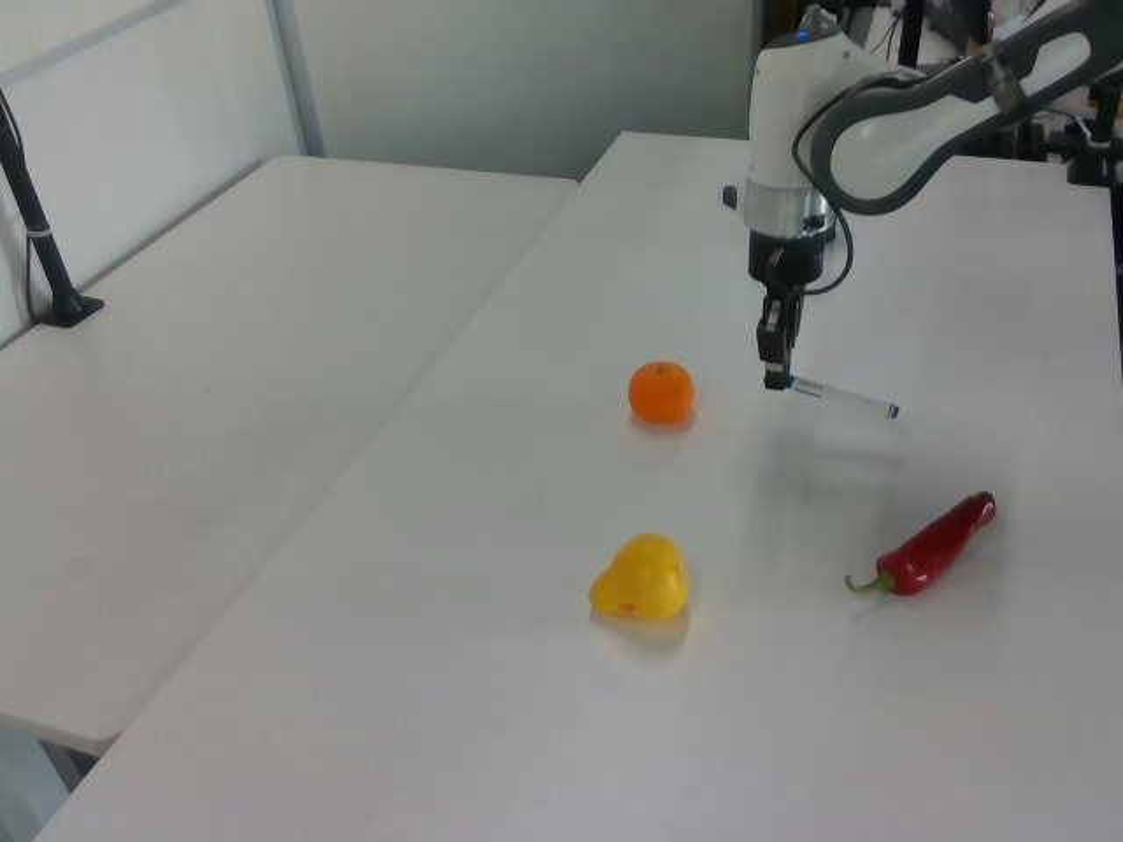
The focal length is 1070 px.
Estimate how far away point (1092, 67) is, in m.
0.815
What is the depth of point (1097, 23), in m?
0.801
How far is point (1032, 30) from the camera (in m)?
0.818
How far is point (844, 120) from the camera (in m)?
0.883
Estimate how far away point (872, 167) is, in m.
0.877
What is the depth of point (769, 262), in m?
1.053
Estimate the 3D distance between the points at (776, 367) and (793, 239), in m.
0.141
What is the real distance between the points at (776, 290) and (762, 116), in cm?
17.1
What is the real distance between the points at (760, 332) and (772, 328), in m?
0.013
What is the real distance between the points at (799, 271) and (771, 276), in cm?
2.8
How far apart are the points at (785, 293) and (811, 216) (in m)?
0.083
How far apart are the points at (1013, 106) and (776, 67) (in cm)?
21.4
